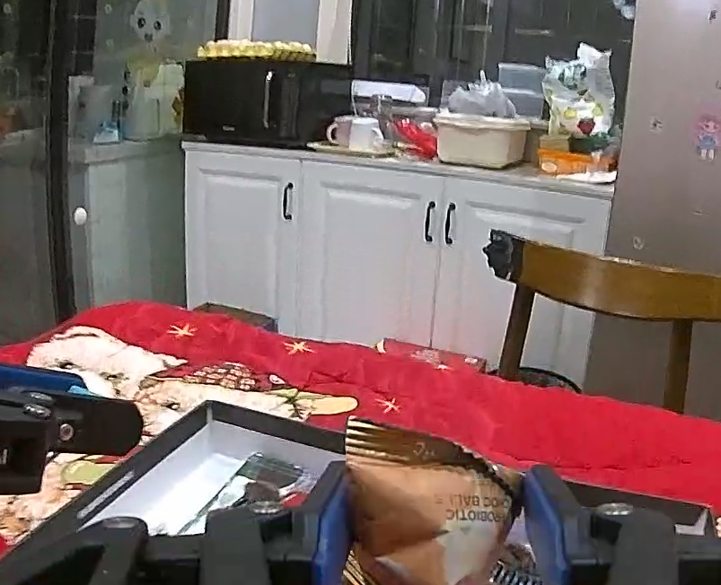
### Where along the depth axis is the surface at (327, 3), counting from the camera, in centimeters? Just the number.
221.7

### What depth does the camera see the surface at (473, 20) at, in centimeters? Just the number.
213.5

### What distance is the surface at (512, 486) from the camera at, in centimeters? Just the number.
13.6

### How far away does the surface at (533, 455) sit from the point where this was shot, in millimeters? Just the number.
456

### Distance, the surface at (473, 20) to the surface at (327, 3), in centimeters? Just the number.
51.8

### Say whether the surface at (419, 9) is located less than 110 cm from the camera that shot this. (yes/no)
No.

